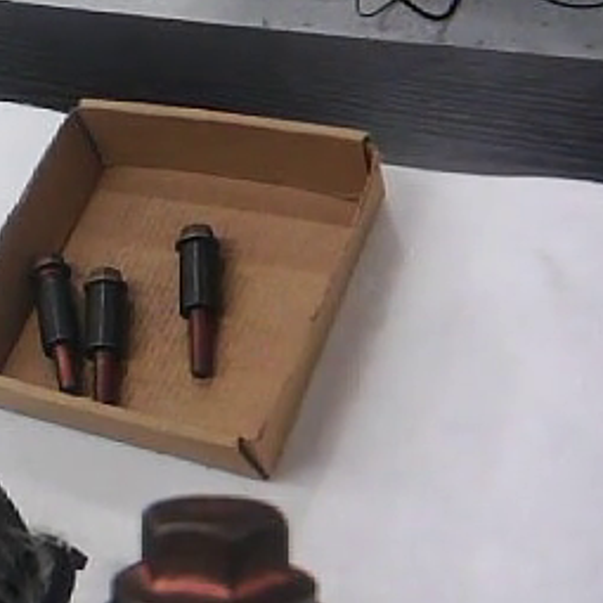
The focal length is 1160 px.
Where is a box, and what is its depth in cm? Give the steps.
Pixel: (164, 204)
Opposite edges: (100, 433), (226, 114)
Span in pixels = √((226 − 100)² + (433 − 114)²) = 343 px
Actual span ≈ 15.9 cm
Depth = focal length × actual span ÷ span in pixels = 1160 × 15.9 ÷ 343 = 53.8 cm
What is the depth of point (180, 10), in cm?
167.0
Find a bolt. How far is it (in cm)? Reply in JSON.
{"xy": [214, 563], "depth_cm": 10.7}
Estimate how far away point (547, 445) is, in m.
0.456
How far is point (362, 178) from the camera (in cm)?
52.3
